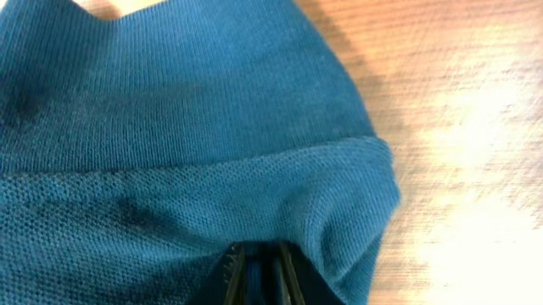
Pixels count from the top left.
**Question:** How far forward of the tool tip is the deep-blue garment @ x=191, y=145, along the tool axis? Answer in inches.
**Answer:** 0.6

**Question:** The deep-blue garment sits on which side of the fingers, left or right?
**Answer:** left

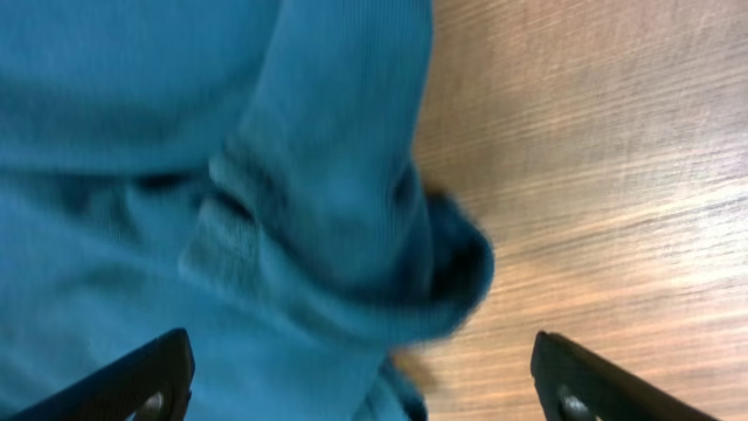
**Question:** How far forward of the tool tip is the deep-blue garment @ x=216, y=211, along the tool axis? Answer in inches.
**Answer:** 2.0

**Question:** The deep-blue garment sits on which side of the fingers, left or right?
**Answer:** left

